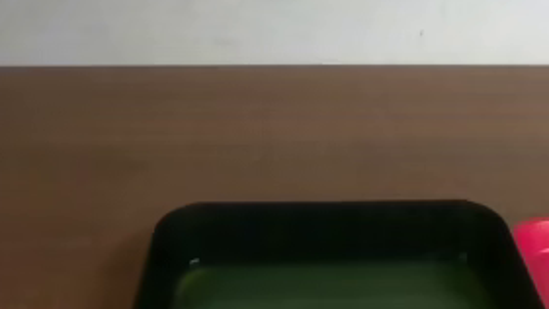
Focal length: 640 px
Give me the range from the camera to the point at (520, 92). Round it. 57 centimeters
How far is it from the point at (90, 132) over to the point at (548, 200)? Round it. 35 centimeters
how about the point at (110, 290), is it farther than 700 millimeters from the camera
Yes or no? no
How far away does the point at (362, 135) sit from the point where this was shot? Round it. 51 centimeters
